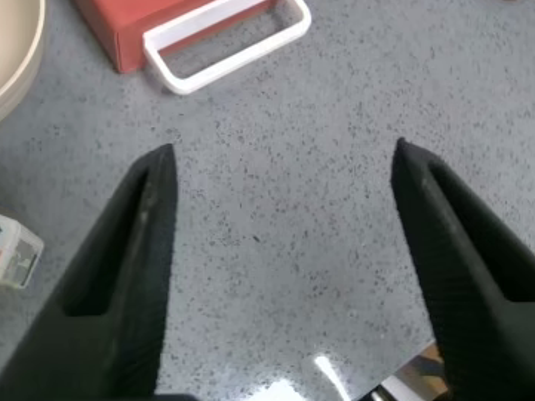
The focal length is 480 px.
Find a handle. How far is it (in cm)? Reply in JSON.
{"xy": [200, 18], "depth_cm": 40.7}
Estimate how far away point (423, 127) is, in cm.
47.5
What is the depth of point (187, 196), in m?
0.411
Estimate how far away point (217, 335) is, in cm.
38.5
